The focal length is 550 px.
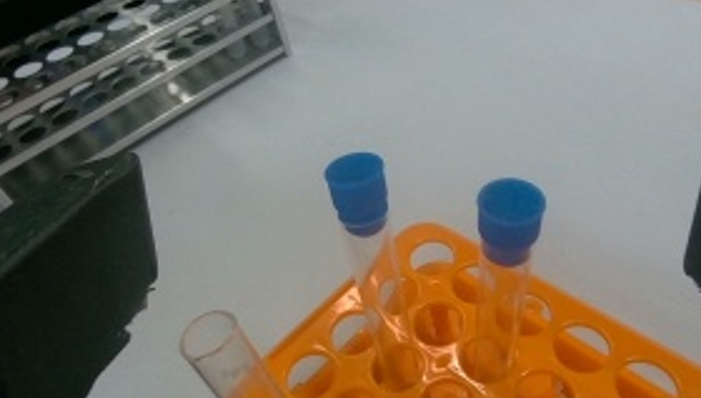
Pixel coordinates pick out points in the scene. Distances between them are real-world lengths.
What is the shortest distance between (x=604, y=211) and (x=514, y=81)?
0.135m

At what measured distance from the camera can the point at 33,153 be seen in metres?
0.365

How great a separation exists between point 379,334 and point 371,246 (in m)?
0.040

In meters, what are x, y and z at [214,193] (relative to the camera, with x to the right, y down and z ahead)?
(-0.087, -0.004, 0.357)

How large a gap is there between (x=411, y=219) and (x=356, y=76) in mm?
161

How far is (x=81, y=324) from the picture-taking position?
7.1cm

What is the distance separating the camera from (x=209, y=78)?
431 millimetres

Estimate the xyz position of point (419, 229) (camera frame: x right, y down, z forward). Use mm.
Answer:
(30, 13, 237)

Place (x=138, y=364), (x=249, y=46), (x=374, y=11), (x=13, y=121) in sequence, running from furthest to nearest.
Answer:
(x=374, y=11) > (x=249, y=46) > (x=13, y=121) > (x=138, y=364)

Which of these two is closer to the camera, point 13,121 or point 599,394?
point 599,394

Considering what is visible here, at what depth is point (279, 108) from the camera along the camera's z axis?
0.412 metres

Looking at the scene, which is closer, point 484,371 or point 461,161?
point 484,371

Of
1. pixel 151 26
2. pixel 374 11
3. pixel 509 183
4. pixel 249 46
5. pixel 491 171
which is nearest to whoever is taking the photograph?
pixel 509 183

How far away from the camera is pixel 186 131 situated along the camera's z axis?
41.5 centimetres

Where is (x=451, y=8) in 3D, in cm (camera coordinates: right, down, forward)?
(9.1, -17.0, 47.4)

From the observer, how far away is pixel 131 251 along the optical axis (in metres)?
0.083

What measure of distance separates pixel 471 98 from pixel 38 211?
33.6 cm

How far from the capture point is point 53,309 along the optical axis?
0.218 ft

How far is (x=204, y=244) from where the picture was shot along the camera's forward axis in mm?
327

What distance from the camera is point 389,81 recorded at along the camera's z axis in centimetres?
40.9

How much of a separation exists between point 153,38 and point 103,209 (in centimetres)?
34.5

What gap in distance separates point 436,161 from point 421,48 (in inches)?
5.49

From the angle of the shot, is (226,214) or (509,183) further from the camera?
(226,214)
